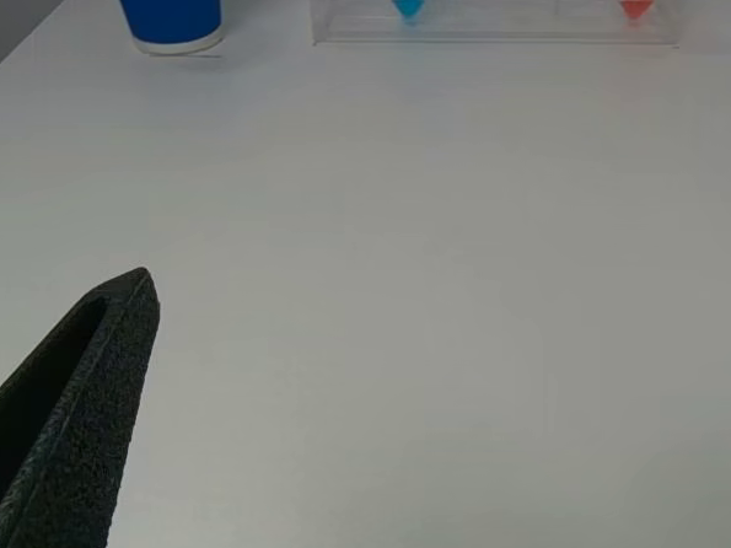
* **the point at column 548, row 138 camera depth:** 42.3 cm.
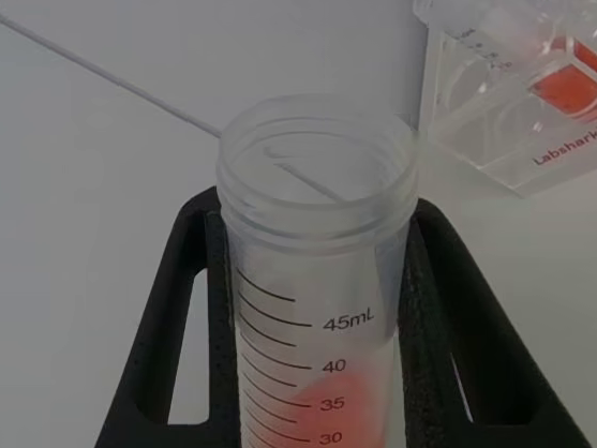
* **the test tube at pixel column 316, row 339 camera depth:** 11.9 cm.
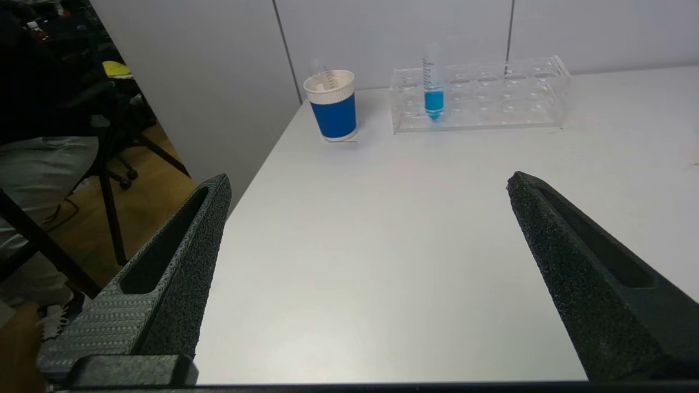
* **the blue tube at pixel column 434, row 101 camera depth:** 52.8 cm.
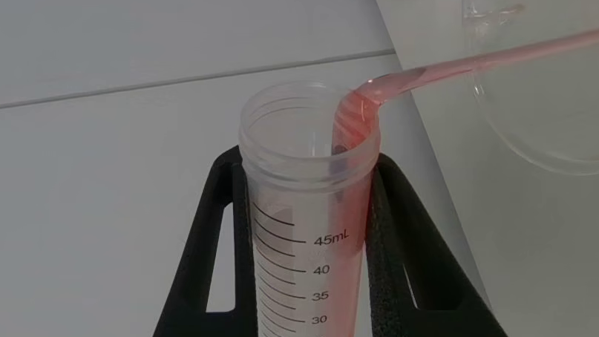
* **the point at column 464, row 231 camera depth:** 40.6 cm.
